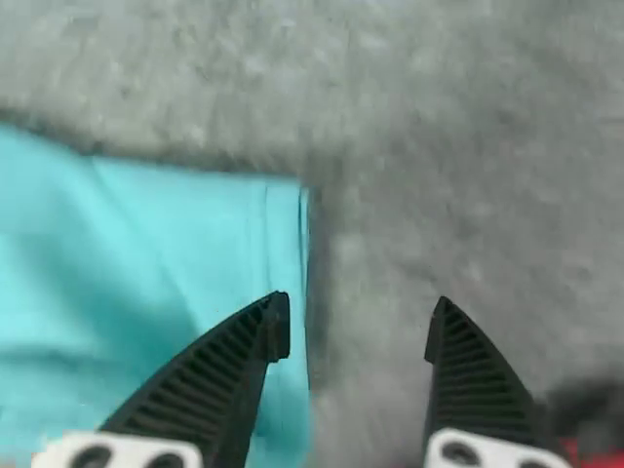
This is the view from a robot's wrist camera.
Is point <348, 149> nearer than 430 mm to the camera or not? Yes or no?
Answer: yes
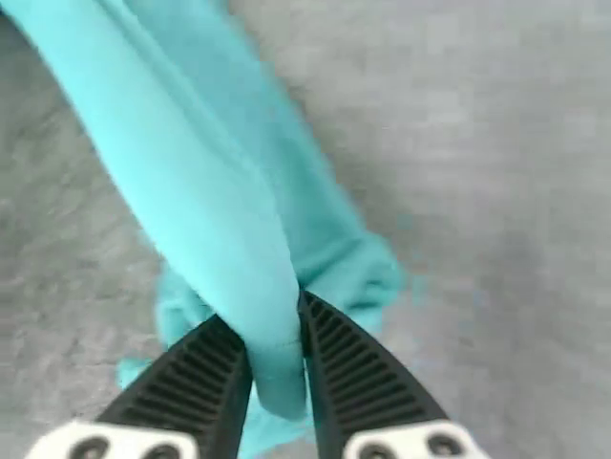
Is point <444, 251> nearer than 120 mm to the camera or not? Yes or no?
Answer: no
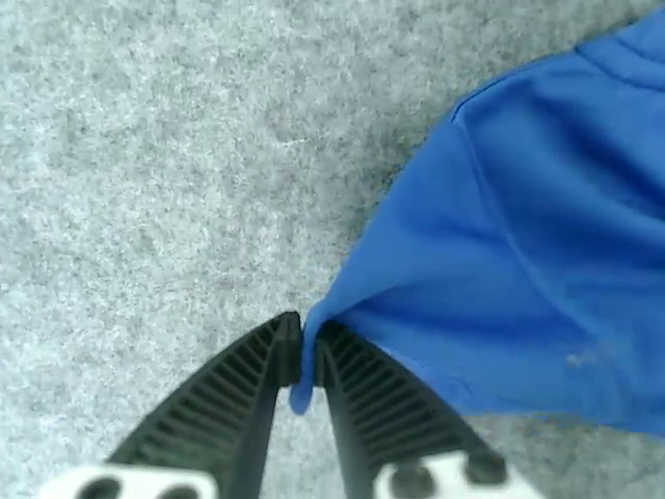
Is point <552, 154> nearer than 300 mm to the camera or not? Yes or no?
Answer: yes
